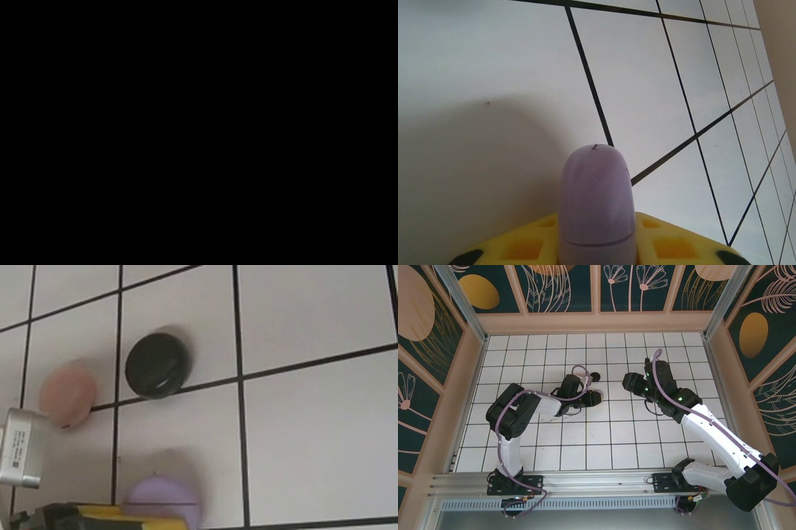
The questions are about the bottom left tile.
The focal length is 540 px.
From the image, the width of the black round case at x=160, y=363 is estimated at 0.050m.
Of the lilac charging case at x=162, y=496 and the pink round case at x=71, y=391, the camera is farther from the pink round case.
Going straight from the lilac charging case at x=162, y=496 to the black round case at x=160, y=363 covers 0.096m.
